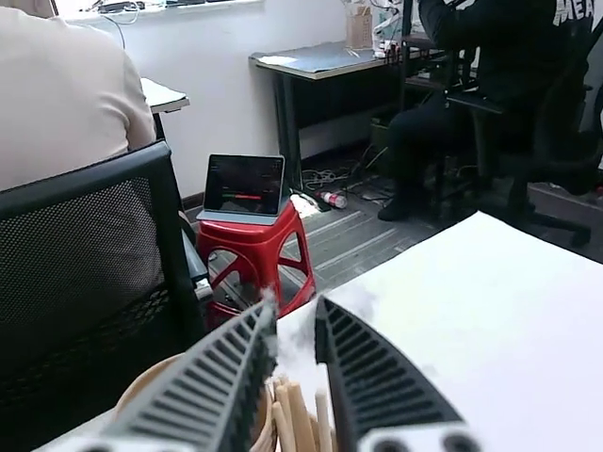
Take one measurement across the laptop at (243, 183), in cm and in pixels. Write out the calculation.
Real size ≈ 18.9 cm
Edges: (242, 223), (244, 156)
Apparent size = √((244 − 242)² + (223 − 156)²) = 67 px
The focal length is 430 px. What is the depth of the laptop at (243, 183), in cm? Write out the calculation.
Depth = focal length × real size ÷ apparent size = 430 × 18.9 ÷ 67 = 121.3 cm
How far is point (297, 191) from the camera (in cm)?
213.9
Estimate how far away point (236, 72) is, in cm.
197.6
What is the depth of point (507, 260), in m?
0.523
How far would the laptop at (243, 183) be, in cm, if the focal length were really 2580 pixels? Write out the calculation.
Depth = focal length × real size ÷ apparent size = 2580 × 18.9 ÷ 67 = 727.8 cm
